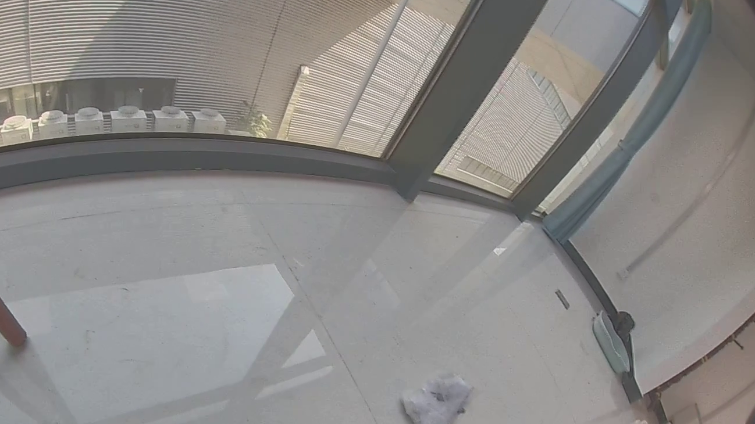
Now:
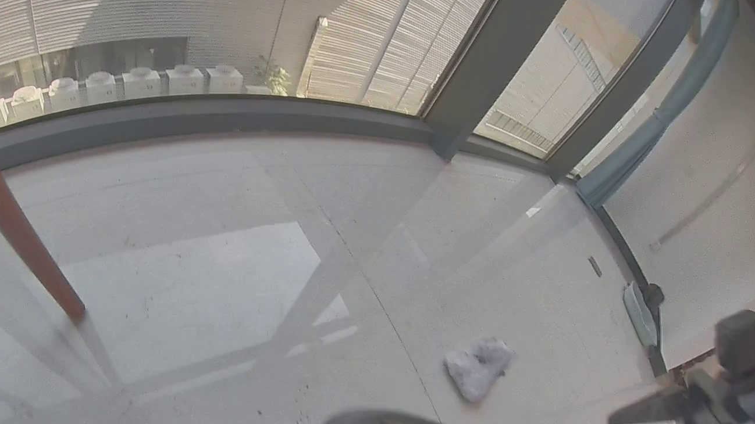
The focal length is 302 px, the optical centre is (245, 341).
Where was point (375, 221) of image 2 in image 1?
[333, 259]
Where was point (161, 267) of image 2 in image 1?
[108, 301]
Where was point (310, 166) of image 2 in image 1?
[270, 206]
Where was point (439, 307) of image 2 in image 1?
[397, 345]
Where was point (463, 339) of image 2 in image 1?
[422, 376]
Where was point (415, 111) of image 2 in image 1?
[379, 153]
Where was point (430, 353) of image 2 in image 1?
[386, 392]
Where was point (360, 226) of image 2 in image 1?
[316, 265]
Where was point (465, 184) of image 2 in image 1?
[429, 224]
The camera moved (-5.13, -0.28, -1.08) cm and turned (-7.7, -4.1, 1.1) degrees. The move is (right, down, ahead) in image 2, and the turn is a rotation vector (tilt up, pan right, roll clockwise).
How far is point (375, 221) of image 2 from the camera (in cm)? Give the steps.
Match in image 1: (333, 259)
Lens distortion: too large to triangulate
Depth ≈ 59.1 cm
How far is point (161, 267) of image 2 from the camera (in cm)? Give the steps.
Match in image 1: (108, 301)
Lens distortion: too large to triangulate
Depth ≈ 44.3 cm
